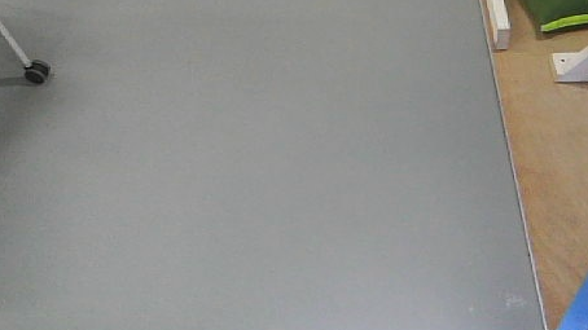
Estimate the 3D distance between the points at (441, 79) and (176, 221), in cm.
75.5
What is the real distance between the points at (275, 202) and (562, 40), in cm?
90.4
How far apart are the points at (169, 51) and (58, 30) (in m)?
0.35
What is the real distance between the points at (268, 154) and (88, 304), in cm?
50.1
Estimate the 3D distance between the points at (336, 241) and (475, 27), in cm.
77.4
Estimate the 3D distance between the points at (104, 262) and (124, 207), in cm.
14.1
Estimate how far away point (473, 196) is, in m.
1.48
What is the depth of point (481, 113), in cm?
164.2
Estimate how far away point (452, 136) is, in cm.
158.4
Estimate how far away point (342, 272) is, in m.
1.36
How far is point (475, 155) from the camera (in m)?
1.55
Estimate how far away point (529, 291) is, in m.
1.34
